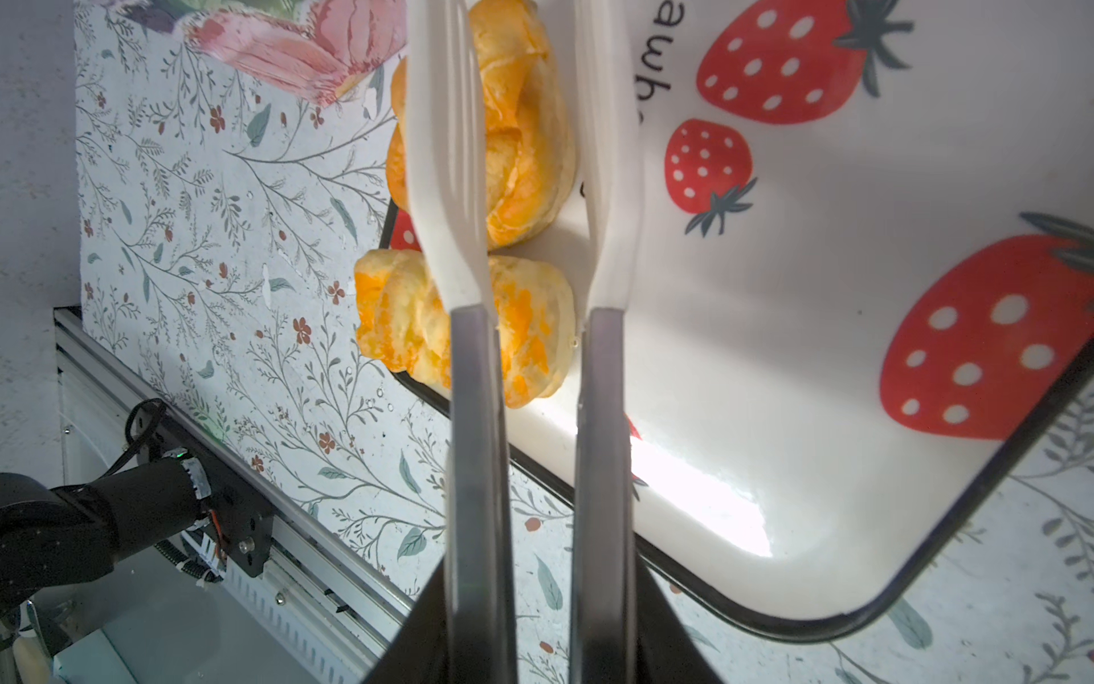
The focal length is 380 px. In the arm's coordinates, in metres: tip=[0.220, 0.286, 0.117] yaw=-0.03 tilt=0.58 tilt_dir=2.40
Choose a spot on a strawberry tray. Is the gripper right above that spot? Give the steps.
Strawberry tray: at (860, 319)
Going straight down, the gripper lands at: (629, 428)
Gap right in the image: about 0.085 m
Gap up in the image: about 0.051 m
Image right, in the arm's axes = (cos(yaw), sin(yaw)) = (cos(-0.03), sin(-0.03)) = (1.000, -0.030)
Image up, in the arm's axes = (-sin(yaw), cos(yaw)) = (0.030, 1.000)
Move = gap right * image right + gap up * image up = 0.085 * (1.000, -0.030) + 0.051 * (0.030, 1.000) = (0.087, 0.048) m
Target = tip + move = (0.220, 0.286) + (0.087, 0.048) = (0.307, 0.334) m
Length of the move = sqrt(0.087^2 + 0.048^2) = 0.099 m
Lined up (within 0.02 m)? 0.099 >= 0.02, so no
